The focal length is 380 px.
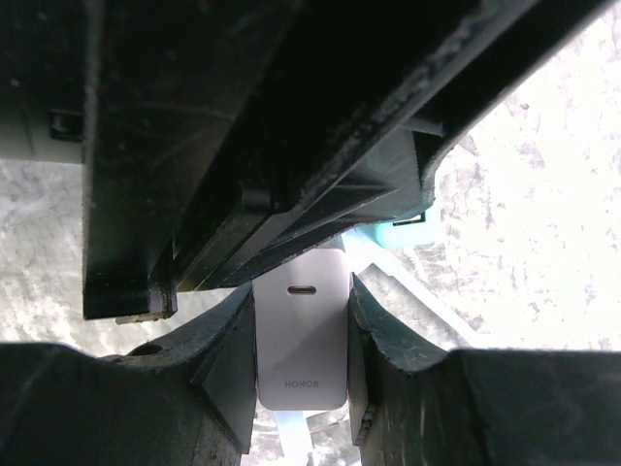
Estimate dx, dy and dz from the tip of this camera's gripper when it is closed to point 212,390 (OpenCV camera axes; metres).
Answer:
(-0.016, 0.013, -0.074)

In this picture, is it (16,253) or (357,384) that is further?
(16,253)

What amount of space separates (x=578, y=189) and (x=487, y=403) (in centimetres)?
24.7

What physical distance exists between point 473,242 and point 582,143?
8.6 cm

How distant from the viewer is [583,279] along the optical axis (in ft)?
0.794

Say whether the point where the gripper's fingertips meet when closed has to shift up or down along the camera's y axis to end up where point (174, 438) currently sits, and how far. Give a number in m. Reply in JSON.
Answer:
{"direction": "down", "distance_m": 0.016}

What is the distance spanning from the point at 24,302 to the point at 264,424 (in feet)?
0.488

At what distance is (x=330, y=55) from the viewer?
41 mm

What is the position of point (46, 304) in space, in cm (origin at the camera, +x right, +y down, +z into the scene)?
(-14.2, 3.8, 19.8)

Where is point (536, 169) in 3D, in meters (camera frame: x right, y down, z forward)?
(0.127, -0.036, 0.221)

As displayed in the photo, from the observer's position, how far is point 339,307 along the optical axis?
0.119m

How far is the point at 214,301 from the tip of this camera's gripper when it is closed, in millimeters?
84

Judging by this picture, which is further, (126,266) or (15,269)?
(15,269)

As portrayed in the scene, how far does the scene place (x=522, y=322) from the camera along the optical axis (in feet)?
0.796

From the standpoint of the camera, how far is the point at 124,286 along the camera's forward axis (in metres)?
0.069

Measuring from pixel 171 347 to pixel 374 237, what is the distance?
0.364 feet

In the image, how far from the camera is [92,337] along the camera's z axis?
0.205m

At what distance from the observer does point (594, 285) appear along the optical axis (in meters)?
0.245

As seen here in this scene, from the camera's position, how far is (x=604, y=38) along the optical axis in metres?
0.210

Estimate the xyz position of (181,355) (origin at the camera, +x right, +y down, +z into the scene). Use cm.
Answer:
(-2.4, 2.2, 6.8)

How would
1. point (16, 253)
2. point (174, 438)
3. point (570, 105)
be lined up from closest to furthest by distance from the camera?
point (174, 438)
point (16, 253)
point (570, 105)

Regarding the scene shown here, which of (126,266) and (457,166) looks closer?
(126,266)

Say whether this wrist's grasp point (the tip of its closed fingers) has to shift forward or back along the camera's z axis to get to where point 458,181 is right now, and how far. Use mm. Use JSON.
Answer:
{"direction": "forward", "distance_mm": 66}

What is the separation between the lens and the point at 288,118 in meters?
0.049

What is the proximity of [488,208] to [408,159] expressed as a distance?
0.166m

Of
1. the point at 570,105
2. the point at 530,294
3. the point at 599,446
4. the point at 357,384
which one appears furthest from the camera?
the point at 530,294

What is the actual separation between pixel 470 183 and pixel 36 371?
8.58 inches
